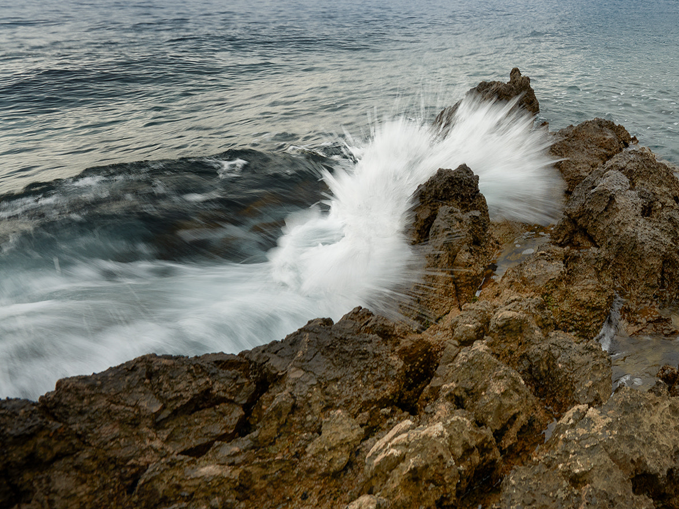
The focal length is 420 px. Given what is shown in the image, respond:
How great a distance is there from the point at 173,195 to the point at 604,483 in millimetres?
7074

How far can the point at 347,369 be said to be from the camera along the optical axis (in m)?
2.59

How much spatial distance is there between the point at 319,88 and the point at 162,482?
45.9 feet

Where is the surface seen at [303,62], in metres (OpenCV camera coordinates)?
(-1.51, -8.03, 17.69)

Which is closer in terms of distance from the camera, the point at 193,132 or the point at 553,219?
the point at 553,219

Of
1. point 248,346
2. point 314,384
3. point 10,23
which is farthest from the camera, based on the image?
point 10,23

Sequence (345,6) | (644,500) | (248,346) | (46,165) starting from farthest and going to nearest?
1. (345,6)
2. (46,165)
3. (248,346)
4. (644,500)

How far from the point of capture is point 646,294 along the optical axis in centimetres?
354

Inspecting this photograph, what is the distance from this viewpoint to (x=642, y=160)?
5.03 meters

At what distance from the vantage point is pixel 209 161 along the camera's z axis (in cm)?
863

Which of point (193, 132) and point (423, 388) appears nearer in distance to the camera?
point (423, 388)

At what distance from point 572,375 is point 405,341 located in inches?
40.0

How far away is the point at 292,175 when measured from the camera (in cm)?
834

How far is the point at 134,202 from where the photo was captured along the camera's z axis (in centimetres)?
691

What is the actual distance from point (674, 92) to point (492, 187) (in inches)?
392

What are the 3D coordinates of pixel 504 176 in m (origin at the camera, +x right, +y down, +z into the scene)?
(2.67, -1.27, 6.84)

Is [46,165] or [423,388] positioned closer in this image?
[423,388]

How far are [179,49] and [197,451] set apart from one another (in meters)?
20.2

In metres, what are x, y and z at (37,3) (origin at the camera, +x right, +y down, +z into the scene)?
(-21.86, -18.14, 30.78)

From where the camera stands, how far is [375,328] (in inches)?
115

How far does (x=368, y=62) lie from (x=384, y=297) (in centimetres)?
1662

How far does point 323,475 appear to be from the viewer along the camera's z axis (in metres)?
2.12

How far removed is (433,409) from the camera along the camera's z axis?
2.35 m
